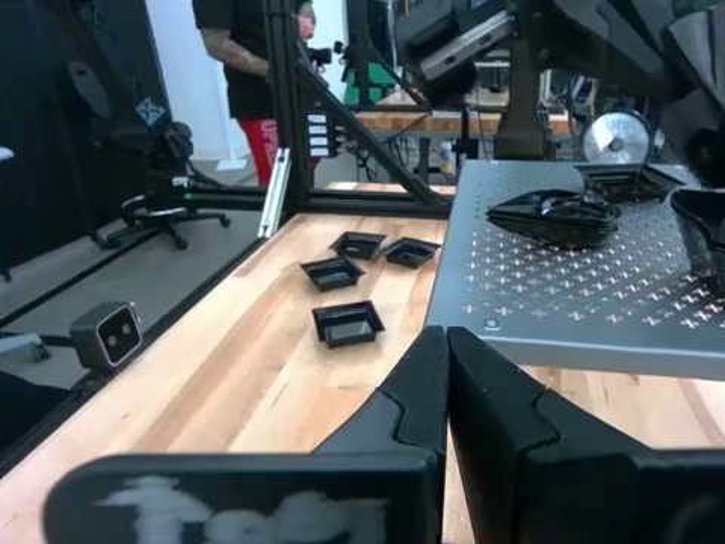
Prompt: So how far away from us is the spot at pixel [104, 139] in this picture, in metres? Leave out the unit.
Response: 2.72

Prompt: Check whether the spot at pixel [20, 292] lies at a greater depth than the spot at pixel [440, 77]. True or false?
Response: true

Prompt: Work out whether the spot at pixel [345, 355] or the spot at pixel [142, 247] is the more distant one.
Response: spot at pixel [142, 247]

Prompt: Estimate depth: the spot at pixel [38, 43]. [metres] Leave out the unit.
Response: 2.45

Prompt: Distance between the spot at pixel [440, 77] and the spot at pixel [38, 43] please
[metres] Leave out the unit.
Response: 2.88

